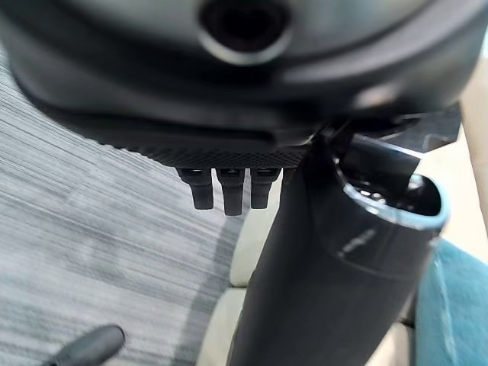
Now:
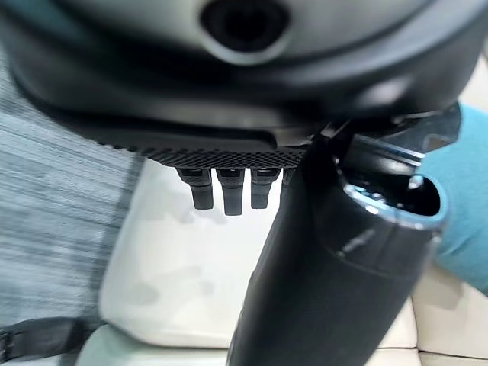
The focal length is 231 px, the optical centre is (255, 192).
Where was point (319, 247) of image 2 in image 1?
on the gripper
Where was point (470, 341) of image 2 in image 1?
out of view
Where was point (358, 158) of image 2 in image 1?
on the gripper
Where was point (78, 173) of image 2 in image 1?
hidden
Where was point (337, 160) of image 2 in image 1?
on the gripper
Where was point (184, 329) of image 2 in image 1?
hidden
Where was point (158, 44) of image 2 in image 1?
on the gripper
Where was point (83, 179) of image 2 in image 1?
hidden
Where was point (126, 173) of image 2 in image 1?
hidden
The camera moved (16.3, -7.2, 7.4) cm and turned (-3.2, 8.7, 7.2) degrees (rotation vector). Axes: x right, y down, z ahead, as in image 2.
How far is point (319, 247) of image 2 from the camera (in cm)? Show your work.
Match in image 1: it moves with the camera, so can't triangulate
Estimated depth ≈ 6.2 cm
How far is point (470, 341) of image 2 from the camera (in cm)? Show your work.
Match in image 1: out of view, so can't triangulate
Estimated depth ≈ 46.6 cm
